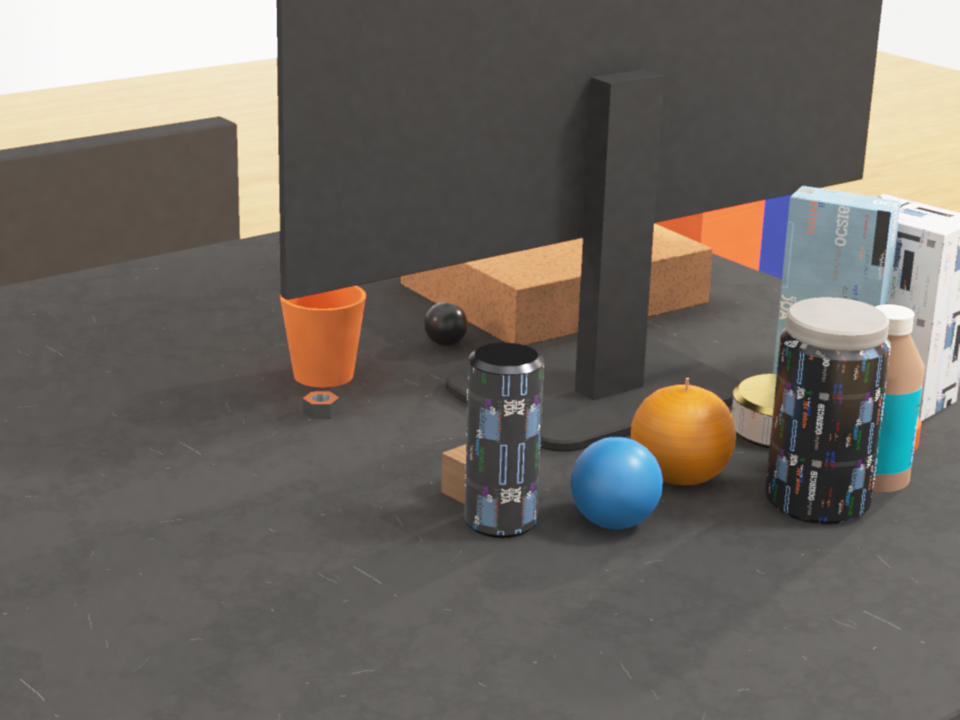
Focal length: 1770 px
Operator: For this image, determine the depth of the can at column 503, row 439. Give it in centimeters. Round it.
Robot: 124
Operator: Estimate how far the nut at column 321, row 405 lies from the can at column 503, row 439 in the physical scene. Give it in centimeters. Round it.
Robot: 26
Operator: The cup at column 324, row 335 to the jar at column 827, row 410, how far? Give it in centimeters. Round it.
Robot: 45
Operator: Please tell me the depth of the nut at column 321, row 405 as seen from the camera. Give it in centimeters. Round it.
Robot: 145
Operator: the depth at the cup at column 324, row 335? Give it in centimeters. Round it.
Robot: 149
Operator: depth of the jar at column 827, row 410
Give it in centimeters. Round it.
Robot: 127
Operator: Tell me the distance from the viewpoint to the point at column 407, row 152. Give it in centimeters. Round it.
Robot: 132
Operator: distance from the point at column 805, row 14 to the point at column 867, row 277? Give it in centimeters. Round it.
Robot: 25
